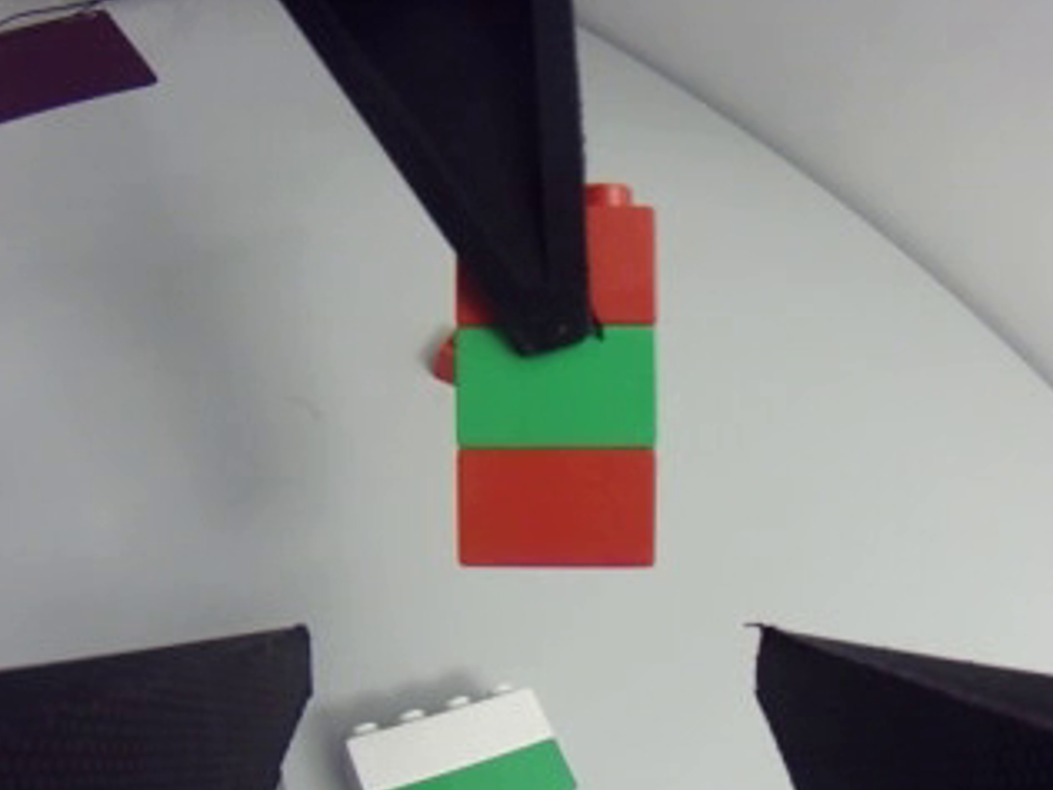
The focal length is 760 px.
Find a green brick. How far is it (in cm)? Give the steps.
Location: (561, 401)
Edges: (458, 386), (654, 386)
Size in pixels = 654 − 458 = 196 px
Physical size ≈ 3.1 cm
Distance = focal length × physical size / size in pixels = 760 × 3.1 / 196 = 12.0 cm
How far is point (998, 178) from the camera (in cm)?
54.1
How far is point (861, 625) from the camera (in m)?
0.33
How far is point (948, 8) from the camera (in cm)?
50.7
